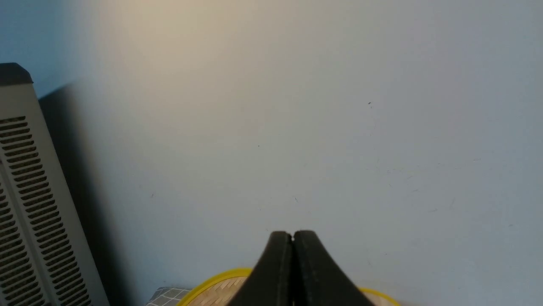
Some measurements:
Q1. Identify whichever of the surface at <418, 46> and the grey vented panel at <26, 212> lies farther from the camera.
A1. The grey vented panel at <26, 212> is farther.

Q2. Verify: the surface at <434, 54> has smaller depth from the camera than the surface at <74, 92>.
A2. yes

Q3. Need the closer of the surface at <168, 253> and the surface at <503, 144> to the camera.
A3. Pretty sure it's the surface at <503, 144>.

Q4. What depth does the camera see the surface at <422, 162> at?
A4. Estimated at 22.3 inches.

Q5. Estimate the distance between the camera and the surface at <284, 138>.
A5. I'd estimate 25.1 inches.

